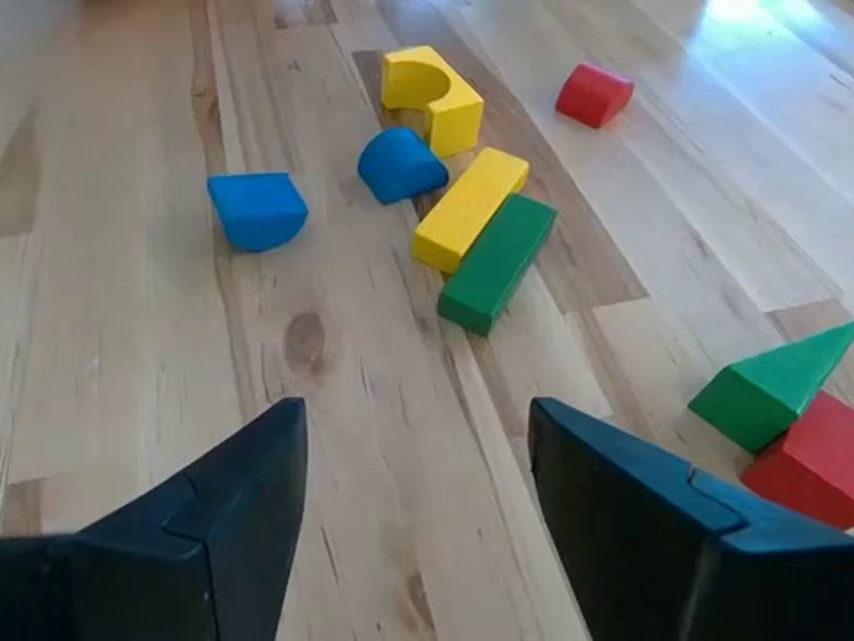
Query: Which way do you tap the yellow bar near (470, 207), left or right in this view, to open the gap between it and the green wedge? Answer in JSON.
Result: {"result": "left"}
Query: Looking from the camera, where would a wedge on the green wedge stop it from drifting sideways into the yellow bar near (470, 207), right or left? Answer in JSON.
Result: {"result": "left"}
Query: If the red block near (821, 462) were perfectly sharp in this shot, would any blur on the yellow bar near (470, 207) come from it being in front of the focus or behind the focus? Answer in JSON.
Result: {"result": "behind the focus"}
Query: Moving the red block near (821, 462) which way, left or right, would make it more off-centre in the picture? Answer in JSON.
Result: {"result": "right"}
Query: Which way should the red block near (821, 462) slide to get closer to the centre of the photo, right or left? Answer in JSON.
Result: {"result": "left"}
